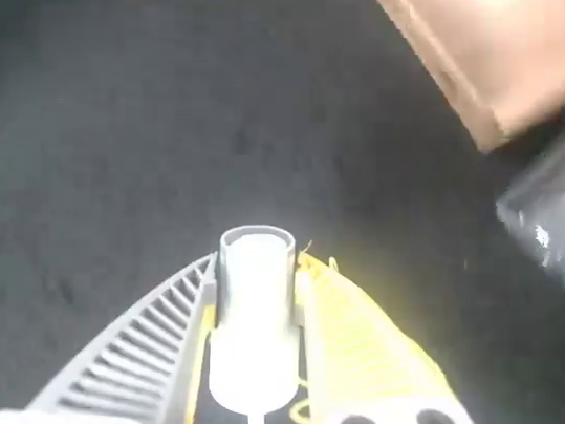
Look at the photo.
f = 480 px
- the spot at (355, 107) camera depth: 0.204 metres
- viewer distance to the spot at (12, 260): 0.261 metres
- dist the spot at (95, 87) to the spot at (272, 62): 0.097 metres
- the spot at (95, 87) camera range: 0.247 metres
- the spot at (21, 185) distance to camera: 0.261 metres
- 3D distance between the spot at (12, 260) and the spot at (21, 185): 0.042 metres
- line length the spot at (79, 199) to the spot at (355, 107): 0.150 metres
